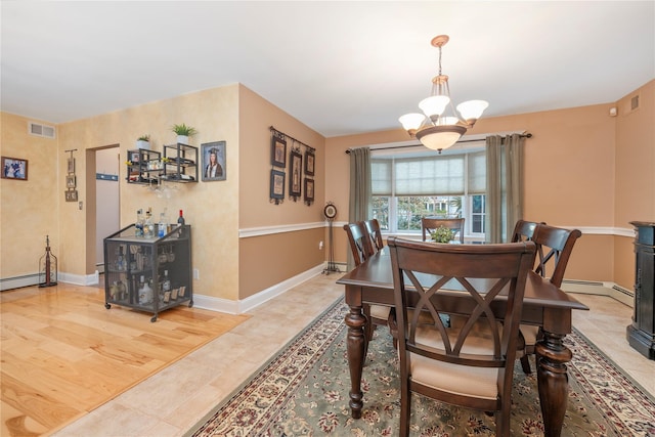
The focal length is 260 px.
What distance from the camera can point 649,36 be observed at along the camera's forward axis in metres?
2.09

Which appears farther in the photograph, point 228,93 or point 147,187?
point 147,187

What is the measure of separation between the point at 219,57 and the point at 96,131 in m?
2.84

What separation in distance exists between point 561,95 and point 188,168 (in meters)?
4.66

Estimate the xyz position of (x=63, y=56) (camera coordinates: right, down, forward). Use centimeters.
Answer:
(-244, -150, 237)

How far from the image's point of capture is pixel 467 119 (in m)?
2.11

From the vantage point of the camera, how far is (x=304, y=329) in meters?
2.47

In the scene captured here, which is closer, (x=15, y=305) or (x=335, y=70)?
(x=335, y=70)

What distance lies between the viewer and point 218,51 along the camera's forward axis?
229cm

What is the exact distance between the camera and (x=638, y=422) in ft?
4.50

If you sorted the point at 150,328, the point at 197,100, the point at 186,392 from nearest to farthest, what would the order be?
the point at 186,392 → the point at 150,328 → the point at 197,100

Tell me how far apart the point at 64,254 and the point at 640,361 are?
23.0 ft

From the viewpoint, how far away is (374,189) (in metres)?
4.70

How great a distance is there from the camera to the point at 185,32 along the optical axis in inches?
80.4

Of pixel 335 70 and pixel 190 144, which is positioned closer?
pixel 335 70

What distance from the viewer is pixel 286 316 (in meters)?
2.78

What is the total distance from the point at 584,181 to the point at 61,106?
722 centimetres

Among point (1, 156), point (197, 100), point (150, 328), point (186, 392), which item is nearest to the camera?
point (186, 392)

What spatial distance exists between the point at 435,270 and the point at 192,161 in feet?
9.87

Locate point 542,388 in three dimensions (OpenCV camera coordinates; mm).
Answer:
(945, 745, 1120)

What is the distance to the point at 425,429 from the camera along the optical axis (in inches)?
52.5

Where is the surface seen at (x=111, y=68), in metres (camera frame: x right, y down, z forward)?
(-2.16, -1.50, 2.55)

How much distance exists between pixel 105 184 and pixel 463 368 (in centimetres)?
604
